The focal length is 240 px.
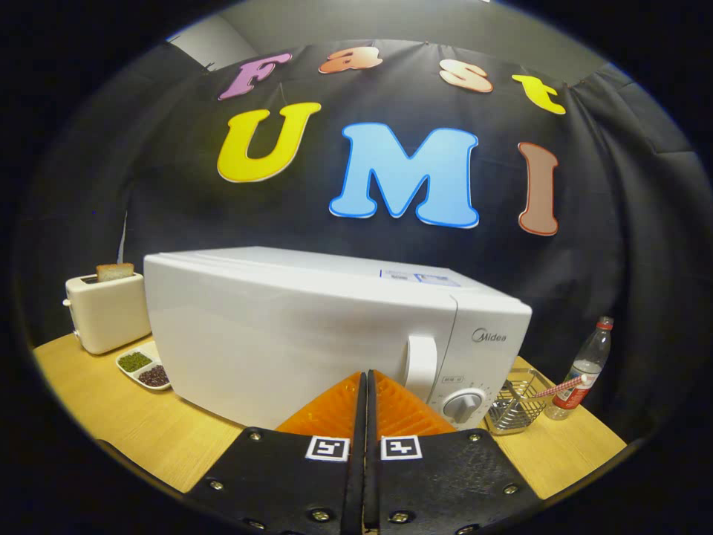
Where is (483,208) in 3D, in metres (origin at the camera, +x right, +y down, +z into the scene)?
(0.283, -0.156, 0.480)

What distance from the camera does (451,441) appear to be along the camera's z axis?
0.195ft

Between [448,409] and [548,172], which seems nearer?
[448,409]

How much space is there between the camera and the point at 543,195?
45.6 cm

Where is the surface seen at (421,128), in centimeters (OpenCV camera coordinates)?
(15.1, -39.0, 48.7)

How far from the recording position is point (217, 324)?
0.177m

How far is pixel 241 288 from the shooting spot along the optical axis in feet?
0.557

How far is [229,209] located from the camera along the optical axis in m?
0.561

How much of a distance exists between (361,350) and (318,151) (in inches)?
21.16

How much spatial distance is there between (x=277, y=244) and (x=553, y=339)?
786 mm

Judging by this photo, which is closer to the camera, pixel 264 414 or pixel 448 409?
pixel 448 409

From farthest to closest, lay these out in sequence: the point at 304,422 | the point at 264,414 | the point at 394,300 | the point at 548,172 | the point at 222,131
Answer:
the point at 222,131 → the point at 548,172 → the point at 264,414 → the point at 394,300 → the point at 304,422

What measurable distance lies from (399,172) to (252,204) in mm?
361

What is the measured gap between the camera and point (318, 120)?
1.708 ft

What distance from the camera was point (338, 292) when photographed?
164mm

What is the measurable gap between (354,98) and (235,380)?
2.416 feet

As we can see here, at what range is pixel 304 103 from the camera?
1.725 feet
